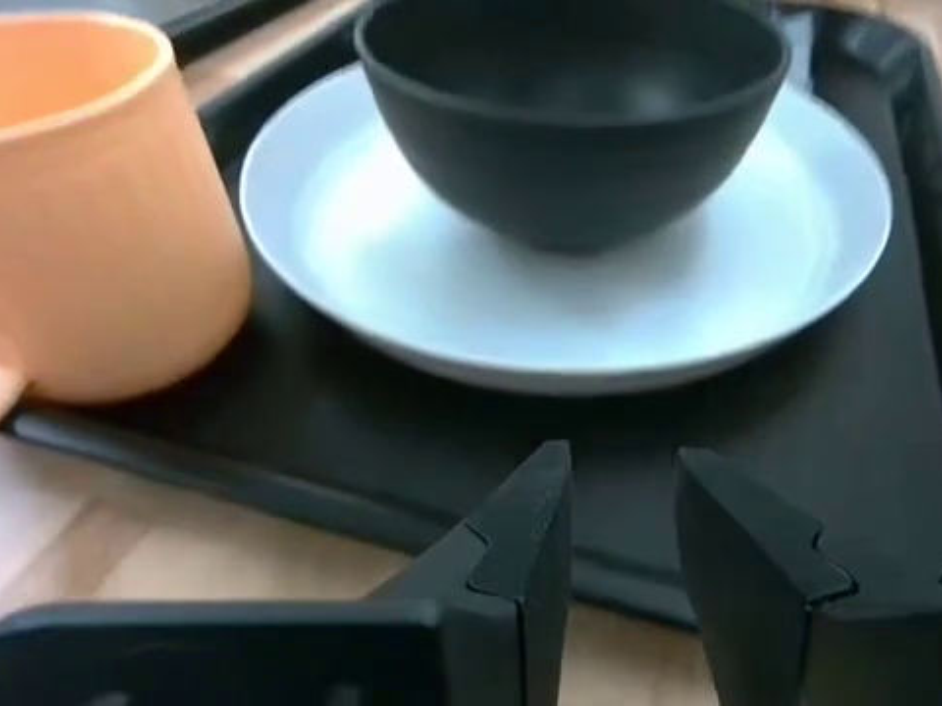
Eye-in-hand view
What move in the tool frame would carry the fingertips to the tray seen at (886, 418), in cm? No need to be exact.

9 right / 3 down / 8 forward

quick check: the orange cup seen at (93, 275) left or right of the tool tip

left

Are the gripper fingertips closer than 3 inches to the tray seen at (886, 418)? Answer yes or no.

no

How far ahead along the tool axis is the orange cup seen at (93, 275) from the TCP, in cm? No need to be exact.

7

